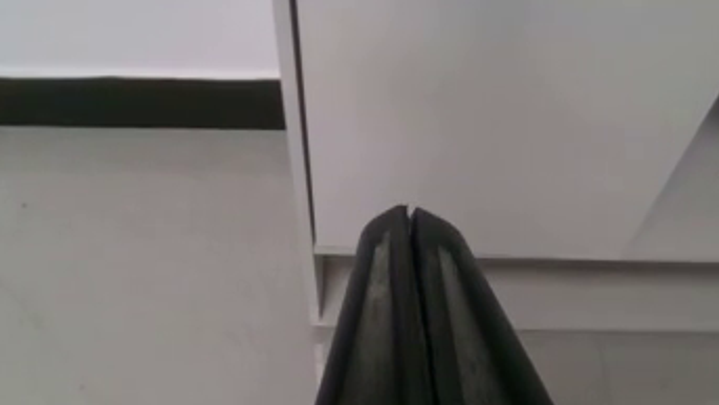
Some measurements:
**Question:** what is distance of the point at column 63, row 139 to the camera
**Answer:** 0.850 metres

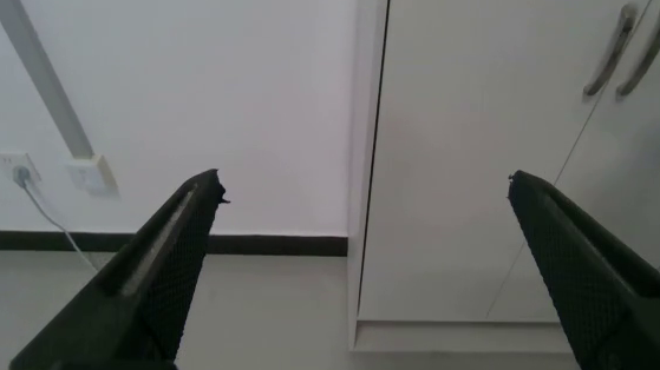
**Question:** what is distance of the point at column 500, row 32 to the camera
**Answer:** 0.418 metres

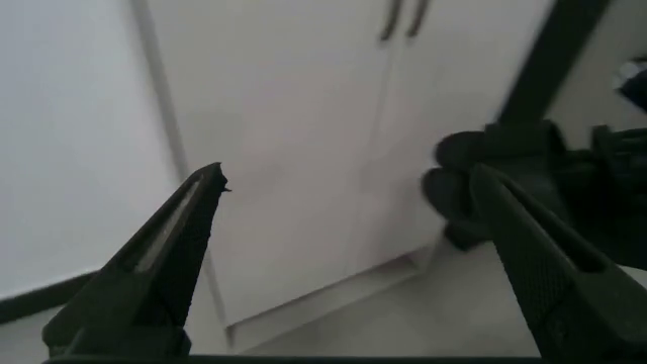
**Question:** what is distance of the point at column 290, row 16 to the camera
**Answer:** 0.322 metres

